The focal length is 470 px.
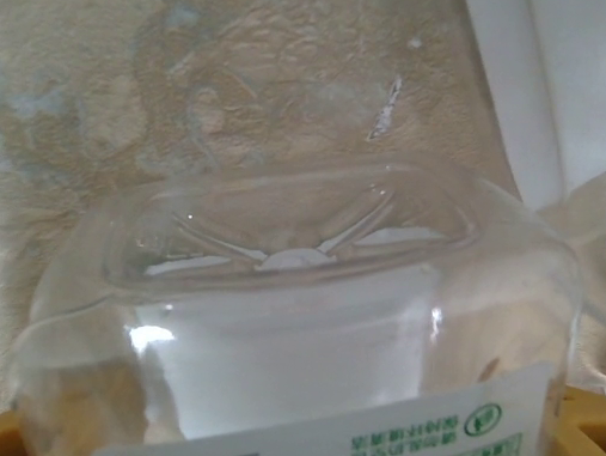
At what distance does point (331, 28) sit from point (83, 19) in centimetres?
3.8

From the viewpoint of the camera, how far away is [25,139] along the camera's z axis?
7.2 centimetres

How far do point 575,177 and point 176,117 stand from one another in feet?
0.28

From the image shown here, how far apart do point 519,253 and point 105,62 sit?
0.09 m

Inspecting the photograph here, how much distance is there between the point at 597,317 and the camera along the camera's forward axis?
12.1 cm

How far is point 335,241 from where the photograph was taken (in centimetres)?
9.0

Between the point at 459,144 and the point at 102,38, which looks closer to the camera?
the point at 102,38

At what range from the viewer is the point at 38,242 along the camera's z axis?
79 mm

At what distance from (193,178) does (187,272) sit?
0.057 feet

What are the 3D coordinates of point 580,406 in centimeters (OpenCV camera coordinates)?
(4.5, 2.9, 7.3)

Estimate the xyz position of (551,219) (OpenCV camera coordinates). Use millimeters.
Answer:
(56, -2, 104)

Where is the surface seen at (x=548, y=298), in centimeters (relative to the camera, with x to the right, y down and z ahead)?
(6.0, 1.7, 11.3)

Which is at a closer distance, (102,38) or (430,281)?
(102,38)

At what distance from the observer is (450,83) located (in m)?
0.08

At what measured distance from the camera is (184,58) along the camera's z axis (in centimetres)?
7.2

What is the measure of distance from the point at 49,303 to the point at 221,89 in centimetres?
4.9

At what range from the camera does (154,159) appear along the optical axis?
0.08 metres

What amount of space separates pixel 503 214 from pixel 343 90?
4.7 cm

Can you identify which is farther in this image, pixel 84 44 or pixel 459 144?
pixel 459 144

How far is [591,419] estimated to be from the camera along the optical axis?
0.227 feet

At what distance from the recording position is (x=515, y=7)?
3.20 inches
